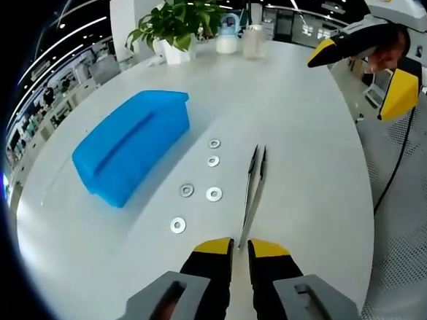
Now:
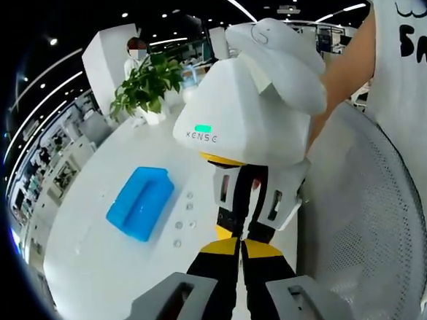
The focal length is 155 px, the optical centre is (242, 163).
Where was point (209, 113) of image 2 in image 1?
out of view
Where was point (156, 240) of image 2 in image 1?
[141, 207]
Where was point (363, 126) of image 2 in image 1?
out of view
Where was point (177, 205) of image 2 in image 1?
[187, 157]
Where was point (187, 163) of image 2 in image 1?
[214, 103]
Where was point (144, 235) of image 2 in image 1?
[119, 196]
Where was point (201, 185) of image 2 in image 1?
[236, 133]
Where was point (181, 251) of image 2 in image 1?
[183, 242]
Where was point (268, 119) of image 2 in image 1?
out of view
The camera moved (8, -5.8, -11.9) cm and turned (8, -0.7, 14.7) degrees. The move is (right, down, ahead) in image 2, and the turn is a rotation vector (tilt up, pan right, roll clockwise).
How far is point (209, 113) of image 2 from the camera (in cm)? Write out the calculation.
Match in image 1: out of view, so can't triangulate
Estimated depth ≈ 6.3 cm
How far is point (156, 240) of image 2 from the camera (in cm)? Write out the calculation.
Match in image 1: (141, 207)
Lens distortion: too large to triangulate
Estimated depth ≈ 25.0 cm
